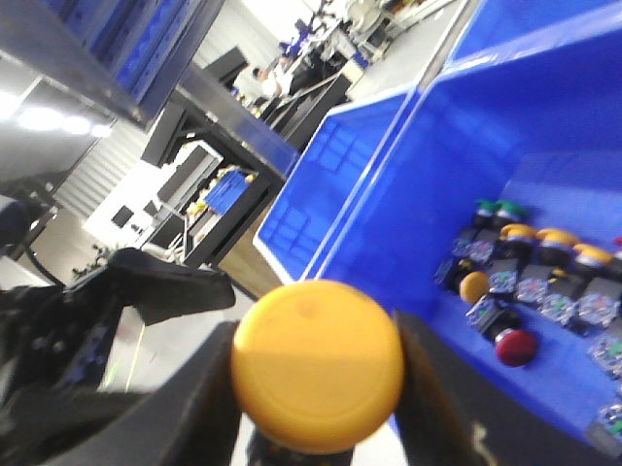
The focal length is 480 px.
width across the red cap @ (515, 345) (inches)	1.5
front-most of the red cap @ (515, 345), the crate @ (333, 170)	red cap
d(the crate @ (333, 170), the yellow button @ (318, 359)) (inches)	37.2
